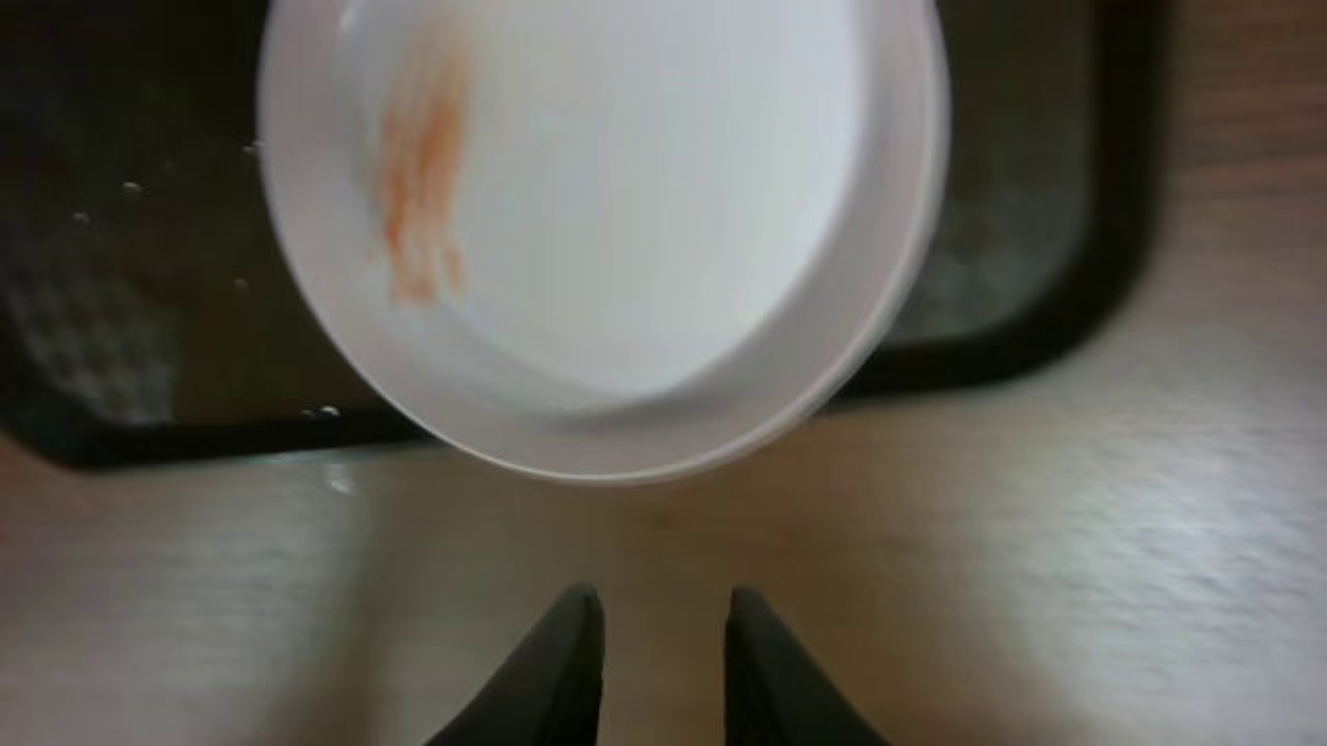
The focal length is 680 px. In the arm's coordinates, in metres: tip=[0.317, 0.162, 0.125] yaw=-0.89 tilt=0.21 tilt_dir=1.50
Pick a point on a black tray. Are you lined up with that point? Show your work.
Black tray: at (1048, 208)
Going straight down, the gripper lands at: (723, 365)
Gap right in the image ≈ 0.091 m
Gap up in the image ≈ 0.051 m
Image right, in the arm's axes = (cos(yaw), sin(yaw)) = (cos(-0.89), sin(-0.89)) = (0.629, -0.777)
Image up, in the arm's axes = (-sin(yaw), cos(yaw)) = (0.777, 0.629)
Move = gap right × image right + gap up × image up = 0.091 × (0.629, -0.777) + 0.051 × (0.777, 0.629) = (0.097, -0.039) m
Goal = tip + move = (0.317, 0.162) + (0.097, -0.039) = (0.414, 0.123) m
Length of the move = √(0.097² + (-0.039)²) = 0.105 m
Lined up (within 0.02 m)? 0.105 ≥ 0.02, so no
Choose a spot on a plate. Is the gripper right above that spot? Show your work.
Plate: at (606, 189)
Going straight down, the gripper lands at: (723, 365)
Gap right in the image ≈ -0.039 m
Gap up in the image ≈ 0.056 m
Image right, in the arm's axes = (cos(yaw), sin(yaw)) = (cos(-0.89), sin(-0.89)) = (0.629, -0.777)
Image up, in the arm's axes = (-sin(yaw), cos(yaw)) = (0.777, 0.629)
Move = gap right × image right + gap up × image up = -0.039 × (0.629, -0.777) + 0.056 × (0.777, 0.629) = (0.019, 0.066) m
Goal = tip + move = (0.317, 0.162) + (0.019, 0.066) = (0.336, 0.228) m
Length of the move = √(0.019² + 0.066²) = 0.069 m
Lined up (within 0.02 m)? 0.069 ≥ 0.02, so no
